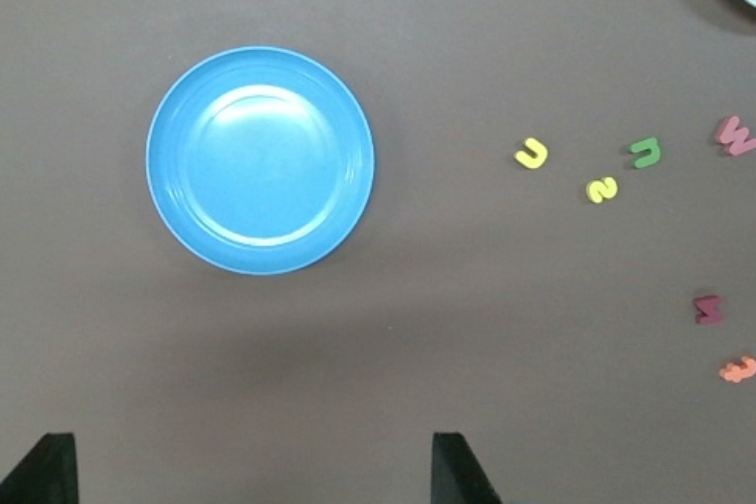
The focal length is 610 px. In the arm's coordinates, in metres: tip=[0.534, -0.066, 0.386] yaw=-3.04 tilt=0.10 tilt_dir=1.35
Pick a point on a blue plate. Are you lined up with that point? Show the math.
Blue plate: at (260, 140)
Spot straight below the gripper: (296, 209)
Error right in the picture ≈ -0.031 m
Error up in the picture ≈ 0.061 m
Picture right, in the arm's axes = (cos(yaw), sin(yaw)) = (cos(-3.04), sin(-3.04)) = (-0.995, -0.101)
Picture up, in the arm's axes = (-sin(yaw), cos(yaw)) = (0.101, -0.995)
Move = error right × picture right + error up × picture up = -0.031 × (-0.995, -0.101) + 0.061 × (0.101, -0.995) = (0.037, -0.058) m
New position = tip + move = (0.534, -0.066) + (0.037, -0.058) = (0.571, -0.124) m
Distance to move = √(0.037² + (-0.058)²) = 0.069 m
Lined up (within 0.02 m)? 0.069 ≥ 0.02, so no
